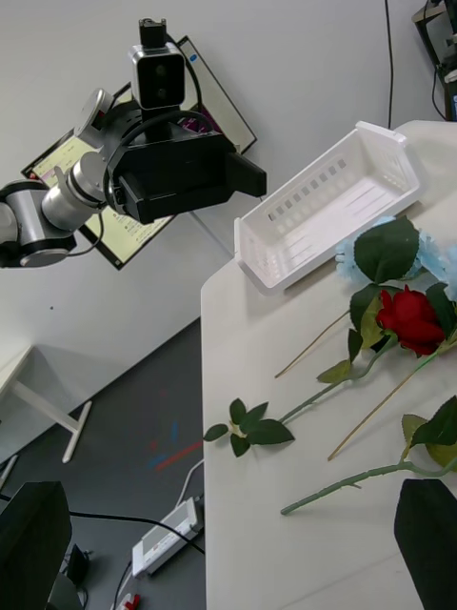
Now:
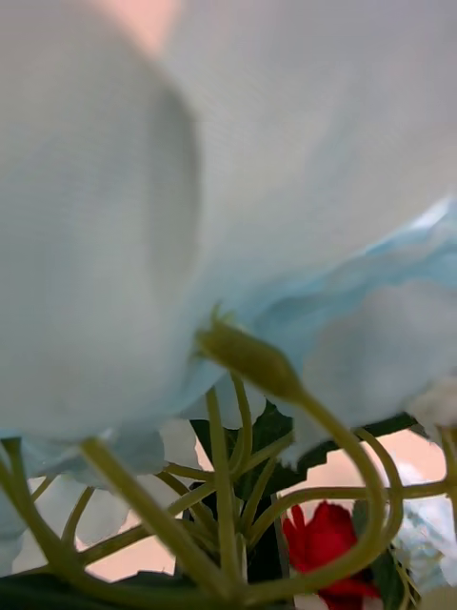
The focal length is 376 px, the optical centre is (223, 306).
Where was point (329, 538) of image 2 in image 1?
[407, 301]
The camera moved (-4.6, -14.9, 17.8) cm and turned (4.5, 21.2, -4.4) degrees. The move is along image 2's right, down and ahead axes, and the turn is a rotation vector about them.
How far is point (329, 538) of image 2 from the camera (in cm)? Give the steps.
Same point in image 1: (407, 301)
Lens distortion: small
Corrected for the turn = (407, 301) rotated by (-4.5, -21.2, 4.4) degrees = (254, 338)
Disparity in y = 338 - 538 = -200 px
Pixels from centre = 338 - 306 = 32 px
Depth = (focal length * move down - pixels from centre * move ahead) / disparity = (376 * (-14.9) - 32 * 17.8) / (-200) = (-5602.4 - 569.6) / (-200) = -6172 / (-200) = 30.9 cm
